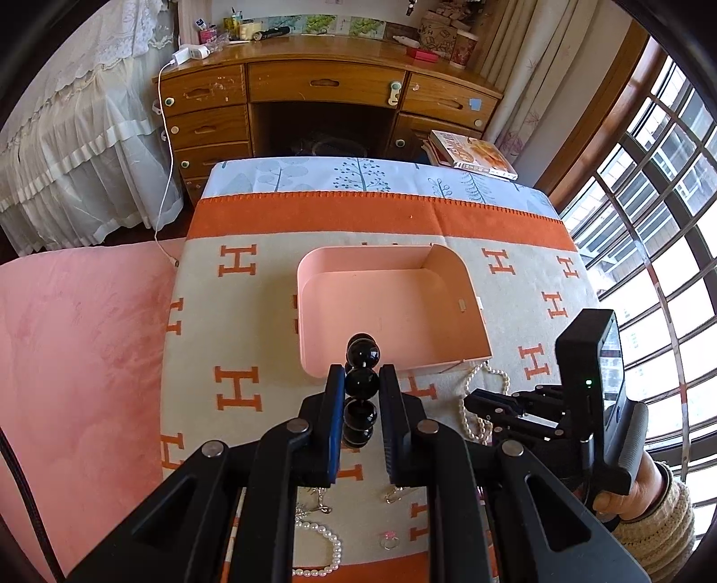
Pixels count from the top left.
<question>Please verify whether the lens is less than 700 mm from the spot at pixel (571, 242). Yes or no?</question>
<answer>Yes</answer>
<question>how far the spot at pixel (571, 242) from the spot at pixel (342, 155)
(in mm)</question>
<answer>975 mm</answer>
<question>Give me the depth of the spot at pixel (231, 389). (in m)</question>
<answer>0.240 m</answer>
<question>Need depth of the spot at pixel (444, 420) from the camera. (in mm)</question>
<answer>255 mm</answer>
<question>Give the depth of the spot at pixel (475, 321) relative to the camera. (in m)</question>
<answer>0.263 m</answer>
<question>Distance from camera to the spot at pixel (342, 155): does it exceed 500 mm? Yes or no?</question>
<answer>Yes</answer>
